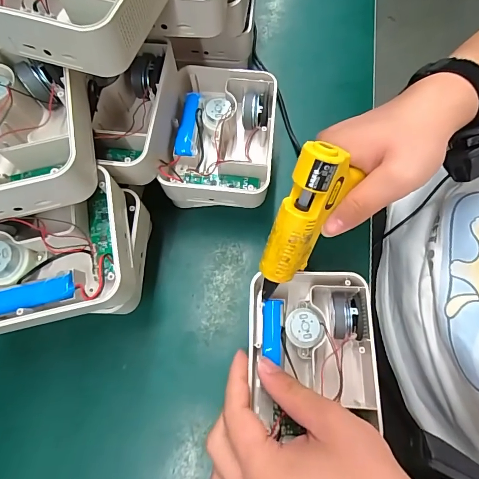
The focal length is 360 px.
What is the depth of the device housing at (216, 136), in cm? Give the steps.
Edge pixels: (216, 66), (216, 206)
Actual size: about 13.2 cm
Size in the image = 206 - 66 = 140 px
Depth = focal length * actual size / size in the image = 360 * 13.2 / 140 = 33.9 cm
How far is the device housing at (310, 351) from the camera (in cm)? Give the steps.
Edge pixels: (299, 271), (299, 434)
Actual size: about 13.8 cm
Size in the image = 434 - 271 = 163 px
Depth = focal length * actual size / size in the image = 360 * 13.8 / 163 = 30.5 cm
